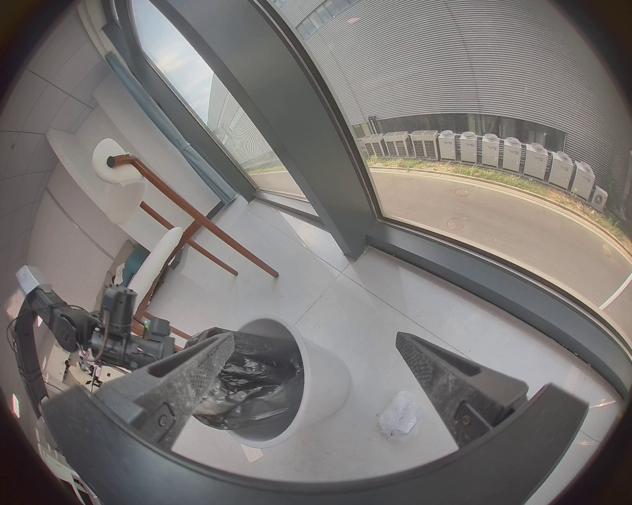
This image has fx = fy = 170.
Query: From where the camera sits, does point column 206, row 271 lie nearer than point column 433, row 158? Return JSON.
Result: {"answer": false}
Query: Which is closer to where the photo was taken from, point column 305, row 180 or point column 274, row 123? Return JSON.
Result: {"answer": "point column 274, row 123"}
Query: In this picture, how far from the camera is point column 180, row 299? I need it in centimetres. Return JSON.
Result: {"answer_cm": 121.4}
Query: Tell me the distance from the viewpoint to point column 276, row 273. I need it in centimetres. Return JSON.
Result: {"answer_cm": 72.1}
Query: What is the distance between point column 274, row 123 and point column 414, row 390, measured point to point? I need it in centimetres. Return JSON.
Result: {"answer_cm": 61.9}
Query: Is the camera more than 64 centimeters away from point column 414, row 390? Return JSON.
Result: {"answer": false}
